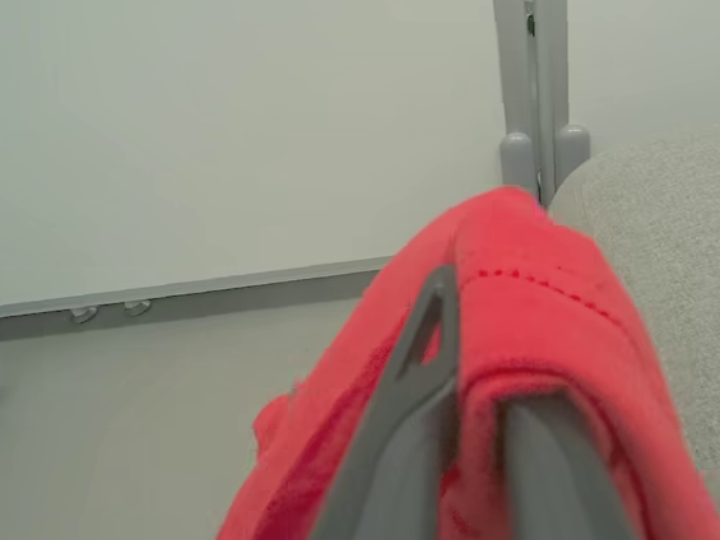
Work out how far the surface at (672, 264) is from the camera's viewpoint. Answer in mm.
338 mm
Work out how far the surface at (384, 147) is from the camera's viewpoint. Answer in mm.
798 mm
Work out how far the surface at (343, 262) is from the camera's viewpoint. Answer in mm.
907 mm
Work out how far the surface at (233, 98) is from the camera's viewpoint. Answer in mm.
783 mm
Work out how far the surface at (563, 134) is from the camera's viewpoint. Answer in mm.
749 mm
